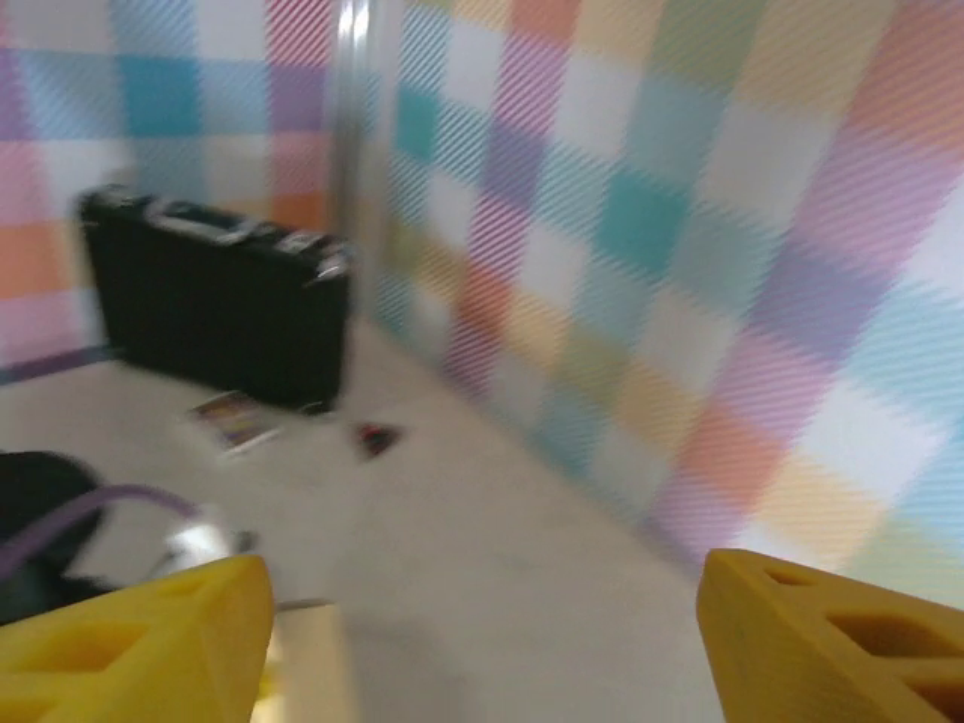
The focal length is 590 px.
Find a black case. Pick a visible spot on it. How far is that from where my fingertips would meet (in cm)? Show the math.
Where the fingertips would meet: pixel (484, 586), depth ≈ 9.3 cm
Black case: pixel (222, 300), depth ≈ 62.9 cm
Forward = object depth - fingertip depth = 62.9 - 9.3 = 53.6 cm
Right of the fingertips ≈ -27.1 cm
Down from the fingertips ≈ -10.2 cm
Straight-line distance = √(forward² + right² + down²) = √(53.6² + (-27.1)² + (-10.2)²) = 60.9 cm
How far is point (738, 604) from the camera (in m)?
0.080
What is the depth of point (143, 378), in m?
0.686
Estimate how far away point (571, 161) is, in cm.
62.2
